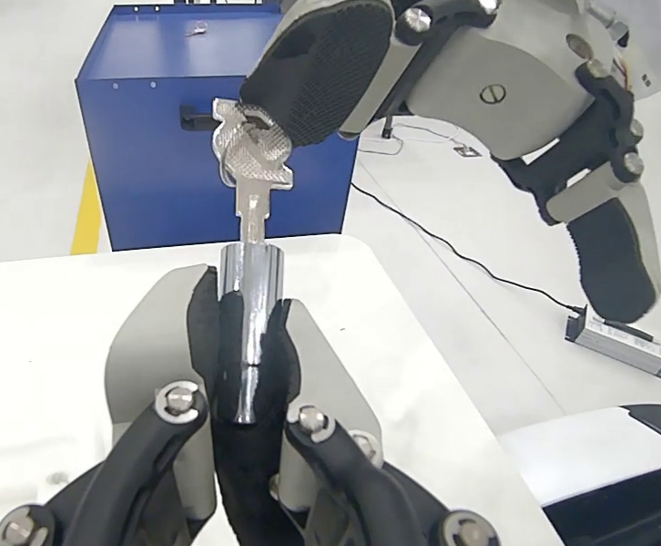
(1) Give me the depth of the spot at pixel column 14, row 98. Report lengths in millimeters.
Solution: ~2560 millimeters
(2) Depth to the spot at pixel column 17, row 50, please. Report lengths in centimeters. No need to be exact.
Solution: ~335 centimeters
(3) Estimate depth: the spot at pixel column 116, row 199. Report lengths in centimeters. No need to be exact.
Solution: ~63 centimeters
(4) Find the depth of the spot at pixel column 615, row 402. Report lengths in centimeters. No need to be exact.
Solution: ~134 centimeters
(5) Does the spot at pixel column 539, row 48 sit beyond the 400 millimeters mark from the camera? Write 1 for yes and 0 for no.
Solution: 0
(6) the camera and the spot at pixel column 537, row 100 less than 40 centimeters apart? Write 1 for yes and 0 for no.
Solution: 1
